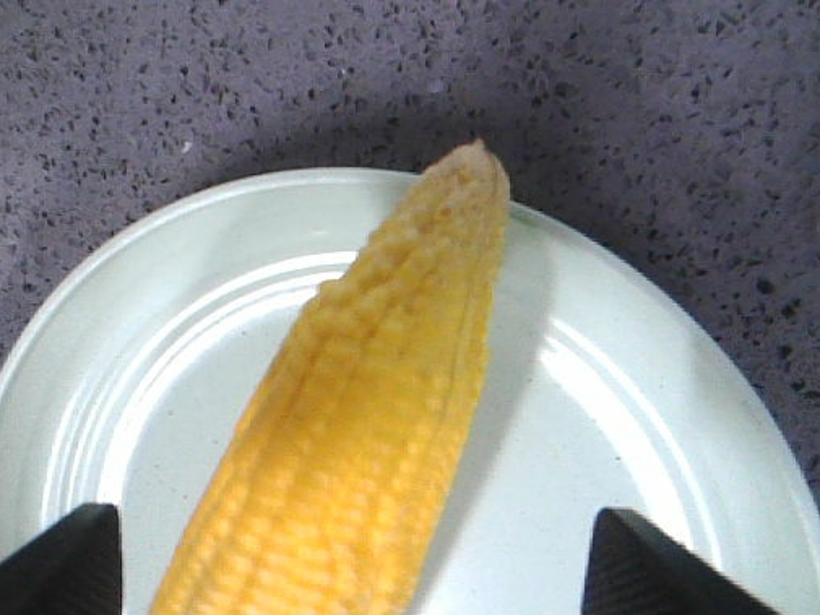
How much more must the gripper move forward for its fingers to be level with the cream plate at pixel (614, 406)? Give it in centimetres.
5.0 cm.
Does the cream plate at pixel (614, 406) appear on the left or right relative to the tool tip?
Right, judging by the image.
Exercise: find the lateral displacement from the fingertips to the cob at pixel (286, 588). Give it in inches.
Something like 0.5 in left.
